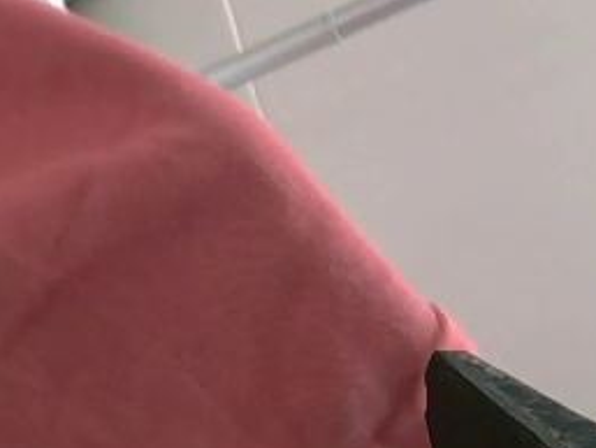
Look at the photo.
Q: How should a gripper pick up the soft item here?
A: Pinch a fold gently
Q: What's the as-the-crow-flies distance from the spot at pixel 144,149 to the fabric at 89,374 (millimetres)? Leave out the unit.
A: 44
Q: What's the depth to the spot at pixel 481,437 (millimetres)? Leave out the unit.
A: 127
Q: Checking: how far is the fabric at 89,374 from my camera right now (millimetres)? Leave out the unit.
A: 166
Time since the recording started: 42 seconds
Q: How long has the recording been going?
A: The recording has been going for 42 seconds.
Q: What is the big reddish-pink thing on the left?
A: A piece of fabric
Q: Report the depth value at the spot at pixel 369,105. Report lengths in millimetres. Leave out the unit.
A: 861
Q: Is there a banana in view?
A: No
